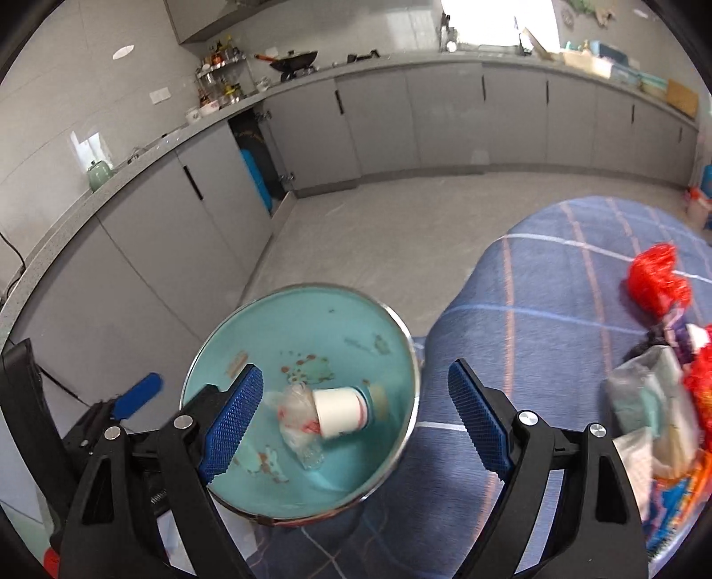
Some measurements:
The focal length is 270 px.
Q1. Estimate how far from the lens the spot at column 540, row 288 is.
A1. roughly 0.6 ft

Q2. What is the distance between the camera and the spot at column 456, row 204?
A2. roughly 4.4 ft

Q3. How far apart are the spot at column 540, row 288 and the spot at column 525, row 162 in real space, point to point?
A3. roughly 5.6 ft

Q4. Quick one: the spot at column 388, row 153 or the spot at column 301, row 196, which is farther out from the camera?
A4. the spot at column 301, row 196

